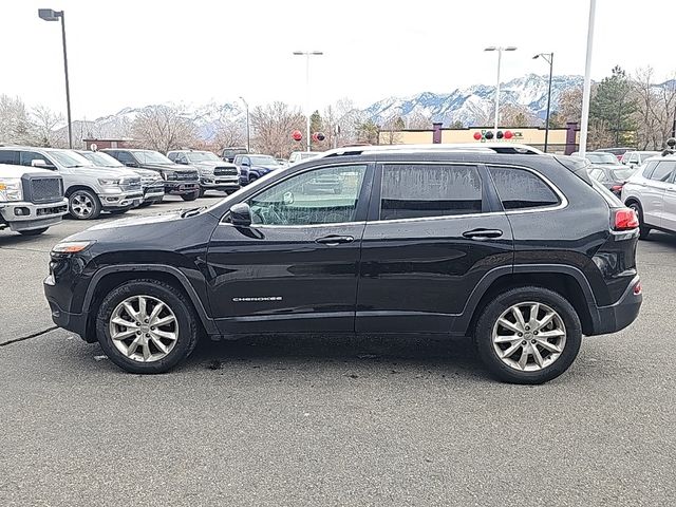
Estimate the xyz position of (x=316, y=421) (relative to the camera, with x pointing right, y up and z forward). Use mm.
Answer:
(-140, -1092, 3904)

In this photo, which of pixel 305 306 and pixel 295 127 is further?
pixel 295 127

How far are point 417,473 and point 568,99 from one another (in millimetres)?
77748

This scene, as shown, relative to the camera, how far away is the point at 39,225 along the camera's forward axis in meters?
11.1

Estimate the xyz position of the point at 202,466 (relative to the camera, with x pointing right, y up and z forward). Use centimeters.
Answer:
(-76, -118, 335)

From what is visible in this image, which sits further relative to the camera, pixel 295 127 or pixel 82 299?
pixel 295 127

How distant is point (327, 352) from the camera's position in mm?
5238

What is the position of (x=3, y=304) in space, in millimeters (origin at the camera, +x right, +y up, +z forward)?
(-3780, -579, 6809)

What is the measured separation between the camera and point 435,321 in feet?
14.9

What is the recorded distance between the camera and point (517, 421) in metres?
3.91

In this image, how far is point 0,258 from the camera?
380 inches

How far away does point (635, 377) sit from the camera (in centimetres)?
466

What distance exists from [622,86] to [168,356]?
70.3 metres

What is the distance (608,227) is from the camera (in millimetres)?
4430

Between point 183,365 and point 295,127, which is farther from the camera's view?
point 295,127

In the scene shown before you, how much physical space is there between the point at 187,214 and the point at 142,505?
2.43 meters

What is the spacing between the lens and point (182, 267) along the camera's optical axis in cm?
455

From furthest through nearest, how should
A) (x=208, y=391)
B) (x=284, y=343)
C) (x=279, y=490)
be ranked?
(x=284, y=343)
(x=208, y=391)
(x=279, y=490)

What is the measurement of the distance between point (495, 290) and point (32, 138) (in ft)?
204

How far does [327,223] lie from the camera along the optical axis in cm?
455

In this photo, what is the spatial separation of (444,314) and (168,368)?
2.17m

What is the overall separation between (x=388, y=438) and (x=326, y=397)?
0.72 metres

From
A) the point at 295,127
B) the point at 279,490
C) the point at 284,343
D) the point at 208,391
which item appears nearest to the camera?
the point at 279,490
